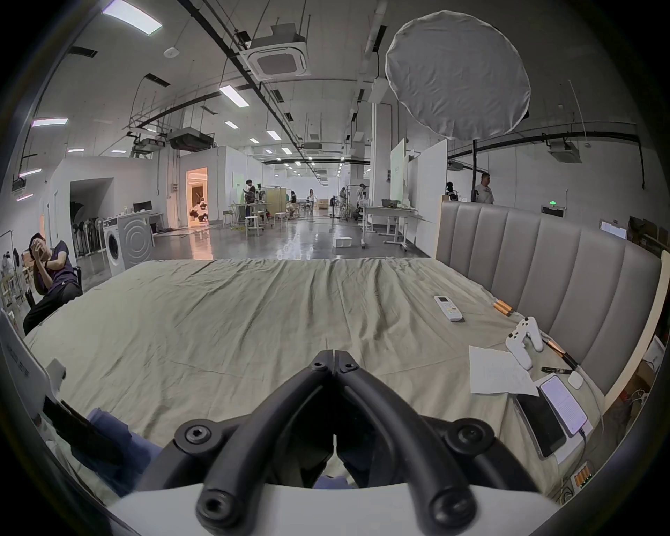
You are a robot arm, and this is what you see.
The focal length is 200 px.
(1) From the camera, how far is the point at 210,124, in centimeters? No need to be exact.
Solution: 501 centimeters.
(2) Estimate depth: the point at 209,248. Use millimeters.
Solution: 3427 millimeters.
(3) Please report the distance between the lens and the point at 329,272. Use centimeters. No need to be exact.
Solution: 85 centimeters.
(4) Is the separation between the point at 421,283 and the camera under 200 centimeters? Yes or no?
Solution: Yes.
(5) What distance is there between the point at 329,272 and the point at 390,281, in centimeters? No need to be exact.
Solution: 26 centimeters.
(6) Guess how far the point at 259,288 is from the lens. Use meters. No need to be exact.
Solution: 0.69 meters.
